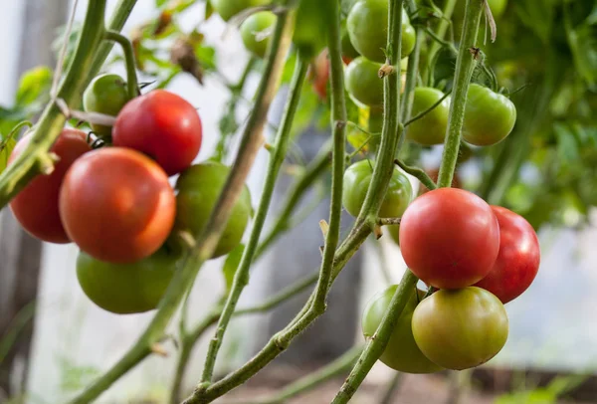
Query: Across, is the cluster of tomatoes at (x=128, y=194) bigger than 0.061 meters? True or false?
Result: true
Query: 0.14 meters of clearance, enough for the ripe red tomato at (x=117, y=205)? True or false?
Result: true
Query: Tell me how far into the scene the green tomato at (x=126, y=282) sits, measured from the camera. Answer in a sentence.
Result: The green tomato at (x=126, y=282) appears at a camera distance of 0.582 meters.
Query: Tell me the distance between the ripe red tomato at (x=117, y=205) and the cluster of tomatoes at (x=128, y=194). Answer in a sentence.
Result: The straight-line distance between the ripe red tomato at (x=117, y=205) and the cluster of tomatoes at (x=128, y=194) is 0.009 meters.
